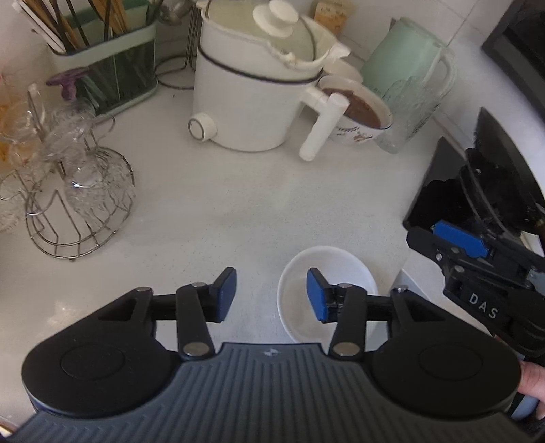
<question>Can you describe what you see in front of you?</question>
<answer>A white countertop holds a white cup or bowl near the black gripper jaws, with white enamel pots and a pale green pitcher toward the back. On the left are glasses on a round wire rack and a container of utensils. Another black robotic device reaches in from the right, near some dark cookware.</answer>
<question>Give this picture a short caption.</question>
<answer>Gripper above a cluttered white kitchen counter</answer>
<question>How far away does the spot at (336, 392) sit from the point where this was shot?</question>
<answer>The spot at (336, 392) is at a depth of 44 mm.</answer>
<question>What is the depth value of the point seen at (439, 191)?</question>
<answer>Judging by eye, the point seen at (439, 191) is 459 mm from the camera.</answer>
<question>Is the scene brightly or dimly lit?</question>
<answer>Brightly lit</answer>
